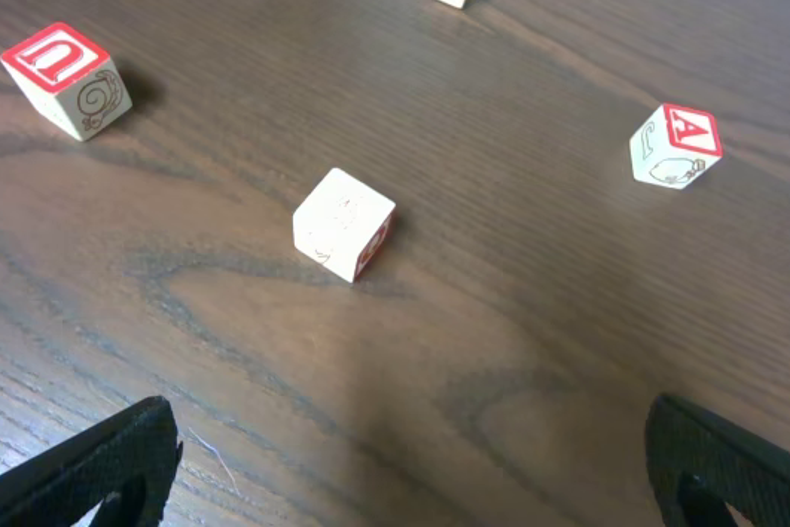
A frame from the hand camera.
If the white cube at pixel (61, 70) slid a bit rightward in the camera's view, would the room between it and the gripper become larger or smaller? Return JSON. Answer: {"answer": "smaller"}
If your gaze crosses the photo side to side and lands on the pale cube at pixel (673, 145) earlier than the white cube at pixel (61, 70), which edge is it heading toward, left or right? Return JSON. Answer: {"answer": "left"}
